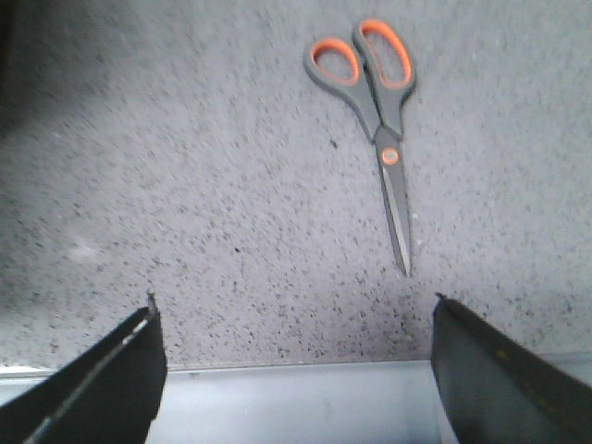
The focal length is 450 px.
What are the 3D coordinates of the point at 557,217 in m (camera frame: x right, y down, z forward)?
(0.169, 0.004, 0.300)

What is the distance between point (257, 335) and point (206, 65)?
0.195 metres

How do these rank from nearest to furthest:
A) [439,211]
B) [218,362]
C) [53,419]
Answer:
[53,419], [218,362], [439,211]

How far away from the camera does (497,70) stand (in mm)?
344

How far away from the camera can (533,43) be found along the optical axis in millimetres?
356

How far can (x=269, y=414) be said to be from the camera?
0.806 ft

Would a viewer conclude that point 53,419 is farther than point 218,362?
No

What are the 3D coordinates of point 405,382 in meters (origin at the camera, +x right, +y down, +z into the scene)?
(0.060, 0.096, 0.256)

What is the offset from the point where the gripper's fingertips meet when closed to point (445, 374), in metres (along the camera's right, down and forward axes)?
(0.034, 0.006, -0.009)

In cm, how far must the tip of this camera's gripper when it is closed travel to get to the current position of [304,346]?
15.0

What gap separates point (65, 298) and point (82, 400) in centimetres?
21.4

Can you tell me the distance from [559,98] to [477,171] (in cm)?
9.4

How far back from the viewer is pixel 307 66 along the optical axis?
12.83 inches

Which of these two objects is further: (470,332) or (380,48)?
(380,48)

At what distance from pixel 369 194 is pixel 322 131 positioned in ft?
0.184

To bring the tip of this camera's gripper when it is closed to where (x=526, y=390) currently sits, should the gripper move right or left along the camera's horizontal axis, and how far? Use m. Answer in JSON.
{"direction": "right", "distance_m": 0.036}

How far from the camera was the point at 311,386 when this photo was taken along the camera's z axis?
0.252m

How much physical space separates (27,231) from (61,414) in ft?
0.798

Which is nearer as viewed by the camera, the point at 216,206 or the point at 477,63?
the point at 216,206

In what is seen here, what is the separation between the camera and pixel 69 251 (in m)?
0.273

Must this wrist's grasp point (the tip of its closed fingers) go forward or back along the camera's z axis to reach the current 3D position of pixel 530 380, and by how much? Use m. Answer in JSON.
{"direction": "back", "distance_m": 0.040}

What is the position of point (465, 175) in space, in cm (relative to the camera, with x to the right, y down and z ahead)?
(11.3, -2.5, 30.8)

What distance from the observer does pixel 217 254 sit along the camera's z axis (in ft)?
0.909

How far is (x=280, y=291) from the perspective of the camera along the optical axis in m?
0.271

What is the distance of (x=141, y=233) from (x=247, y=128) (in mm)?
99

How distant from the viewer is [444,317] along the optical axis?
107 mm

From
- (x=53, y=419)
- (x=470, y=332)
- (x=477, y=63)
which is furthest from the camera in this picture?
(x=477, y=63)
